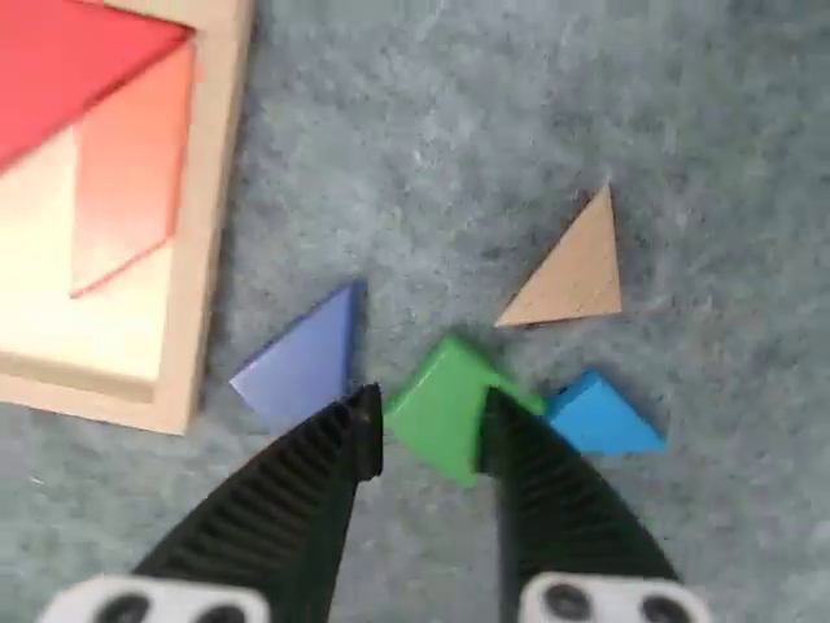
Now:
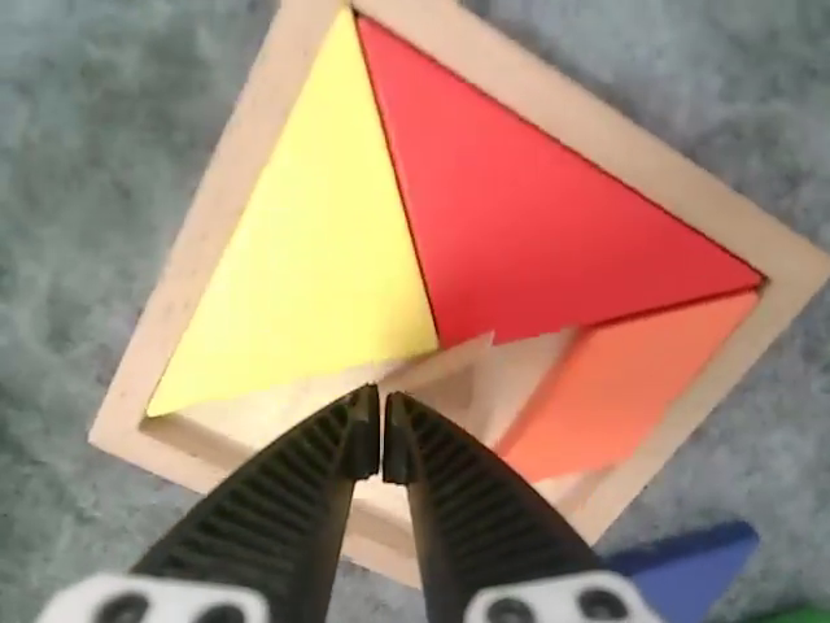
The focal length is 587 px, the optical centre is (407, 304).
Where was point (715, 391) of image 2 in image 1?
[213, 147]
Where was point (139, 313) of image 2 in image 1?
out of view
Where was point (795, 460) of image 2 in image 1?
[363, 204]
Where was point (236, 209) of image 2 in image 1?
out of view
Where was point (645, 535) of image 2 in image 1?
[276, 319]
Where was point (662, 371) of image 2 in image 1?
[154, 141]
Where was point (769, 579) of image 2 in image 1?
[412, 332]
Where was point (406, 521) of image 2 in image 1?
[56, 361]
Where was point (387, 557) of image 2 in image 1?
[36, 393]
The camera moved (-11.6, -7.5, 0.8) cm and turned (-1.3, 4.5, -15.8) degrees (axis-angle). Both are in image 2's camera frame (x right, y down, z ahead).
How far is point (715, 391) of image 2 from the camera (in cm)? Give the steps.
Match in image 1: (213, 147)
Lens distortion: small
Without the rotation = (213, 147) rotated by (1.3, -4.5, 15.8) degrees = (214, 73)
Parallax in x = 214 - 715 = -501 px
Pixels from centre = 214 - 407 = -193 px
Depth = (focal length × move right - pixels from centre × move ahead) / parallax = (587 × (-11.6) - (-193) × 0.8) / (-501) = (-6809.2 - (-154.4)) / (-501) = -6654.8 / (-501) = 13.3 cm
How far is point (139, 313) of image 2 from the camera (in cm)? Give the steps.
Match in image 1: out of view, so can't triangulate
Depth ≈ 14.1 cm
